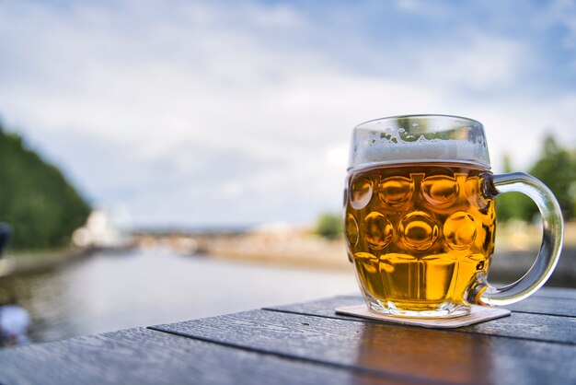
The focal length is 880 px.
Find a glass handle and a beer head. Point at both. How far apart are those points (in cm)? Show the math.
Glass handle: at (546, 248), depth: about 53.3 cm
Beer head: at (418, 141), depth: about 56.5 cm
Gap in the image plane: about 9.9 cm
Depth gap = 56.5 - 53.3 = 3.2 cm
Distance = sqrt(gap in the image plane^2 + depth gap^2) = sqrt(9.9^2 + 3.2^2) = 10.4 cm
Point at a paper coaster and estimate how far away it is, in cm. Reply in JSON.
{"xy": [429, 322], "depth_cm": 53.4}
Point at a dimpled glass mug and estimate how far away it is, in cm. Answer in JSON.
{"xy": [433, 216], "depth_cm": 54.9}
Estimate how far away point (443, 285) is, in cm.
55.4
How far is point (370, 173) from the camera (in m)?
0.57
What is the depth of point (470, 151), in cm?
57.5
